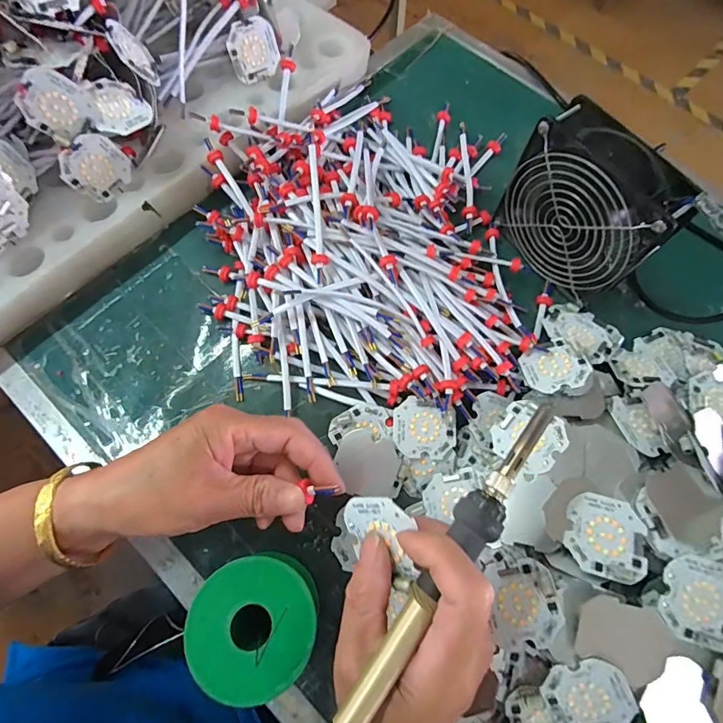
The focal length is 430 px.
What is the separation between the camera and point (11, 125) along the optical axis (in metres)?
0.354

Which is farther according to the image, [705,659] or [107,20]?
[107,20]

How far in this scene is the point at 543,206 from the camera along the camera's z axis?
345 mm

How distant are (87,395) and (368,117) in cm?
36.5

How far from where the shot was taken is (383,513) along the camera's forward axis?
0.216 meters

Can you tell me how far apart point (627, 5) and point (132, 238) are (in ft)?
7.265

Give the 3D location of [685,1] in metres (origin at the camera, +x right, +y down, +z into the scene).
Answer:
(1.293, -1.435, 1.724)

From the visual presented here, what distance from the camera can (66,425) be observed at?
0.334 metres

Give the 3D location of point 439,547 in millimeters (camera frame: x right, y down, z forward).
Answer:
(33, 80, 185)

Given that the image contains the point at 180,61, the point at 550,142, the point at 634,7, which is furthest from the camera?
the point at 634,7

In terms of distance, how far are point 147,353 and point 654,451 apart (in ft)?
1.287

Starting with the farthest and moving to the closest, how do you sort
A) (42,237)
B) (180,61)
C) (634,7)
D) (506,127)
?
(634,7) > (506,127) > (180,61) > (42,237)

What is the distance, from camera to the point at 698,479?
27.5cm

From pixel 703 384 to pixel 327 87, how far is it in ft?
1.396

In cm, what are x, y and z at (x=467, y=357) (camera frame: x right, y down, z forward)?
(8.2, -0.3, 33.1)

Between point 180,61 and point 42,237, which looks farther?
point 180,61

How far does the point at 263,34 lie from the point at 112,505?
419mm

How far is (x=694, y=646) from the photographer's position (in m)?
0.245

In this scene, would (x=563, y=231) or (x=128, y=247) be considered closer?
(x=563, y=231)

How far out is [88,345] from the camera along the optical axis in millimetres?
358

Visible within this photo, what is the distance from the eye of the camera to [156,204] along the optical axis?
14.51 inches

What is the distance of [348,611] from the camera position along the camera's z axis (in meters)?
0.205

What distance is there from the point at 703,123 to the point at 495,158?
5.284 ft
